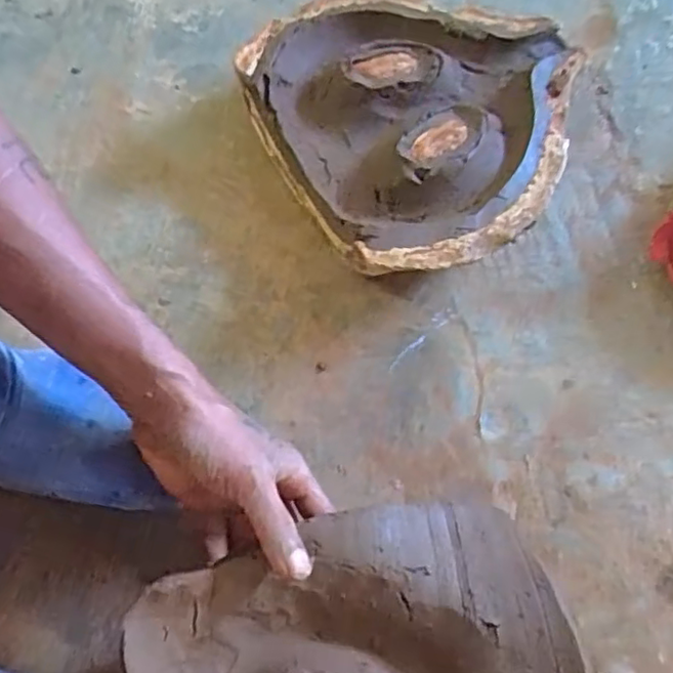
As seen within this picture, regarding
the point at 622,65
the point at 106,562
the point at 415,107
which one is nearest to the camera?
the point at 106,562

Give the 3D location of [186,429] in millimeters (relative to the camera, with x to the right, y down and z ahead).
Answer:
(-85, 53, 365)

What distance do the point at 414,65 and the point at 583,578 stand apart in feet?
1.344

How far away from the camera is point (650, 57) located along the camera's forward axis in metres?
0.576

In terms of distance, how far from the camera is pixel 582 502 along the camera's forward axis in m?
0.446

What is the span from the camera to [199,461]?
1.197 feet

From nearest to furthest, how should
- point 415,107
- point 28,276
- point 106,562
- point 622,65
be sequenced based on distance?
point 28,276 < point 106,562 < point 415,107 < point 622,65

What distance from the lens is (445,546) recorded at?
1.289 ft

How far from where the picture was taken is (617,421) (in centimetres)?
46.6

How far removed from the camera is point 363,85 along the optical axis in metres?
0.521

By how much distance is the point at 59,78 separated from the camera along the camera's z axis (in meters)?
0.625

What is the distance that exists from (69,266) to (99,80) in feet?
1.147

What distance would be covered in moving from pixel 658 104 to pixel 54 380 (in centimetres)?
54.3

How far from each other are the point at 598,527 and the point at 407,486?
0.131 meters

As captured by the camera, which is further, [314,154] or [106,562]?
[314,154]

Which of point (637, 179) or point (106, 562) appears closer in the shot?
point (106, 562)

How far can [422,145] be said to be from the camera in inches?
19.37

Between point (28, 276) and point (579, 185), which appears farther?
point (579, 185)

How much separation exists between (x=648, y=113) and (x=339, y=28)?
0.919 feet

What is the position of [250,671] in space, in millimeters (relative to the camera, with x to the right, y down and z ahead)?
(-52, 200, 386)

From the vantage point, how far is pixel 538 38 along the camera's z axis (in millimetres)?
538

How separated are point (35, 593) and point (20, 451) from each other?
0.113m

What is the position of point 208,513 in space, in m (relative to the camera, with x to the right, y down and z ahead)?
(-0.085, 0.117, 0.424)
